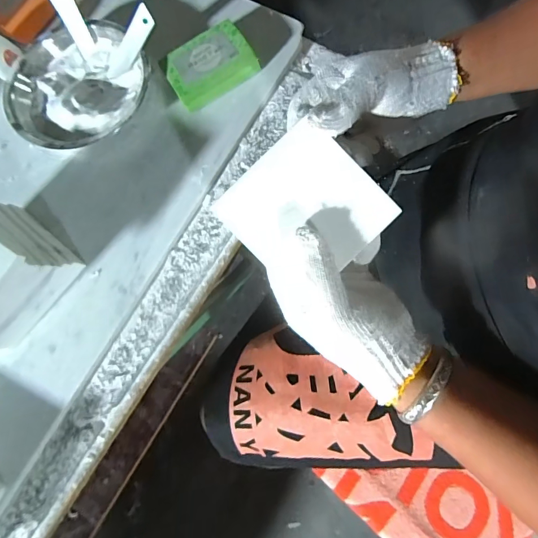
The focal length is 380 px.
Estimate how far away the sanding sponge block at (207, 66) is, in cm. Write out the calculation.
Edge pixels: (171, 88), (247, 41)
Actual span ~ 9.8 cm
Span in the image = sqrt((247 - 171)**2 + (88 - 41)**2) = 89 px
Depth = focal length * actual span / span in the image = 380 * 9.8 / 89 = 41.8 cm
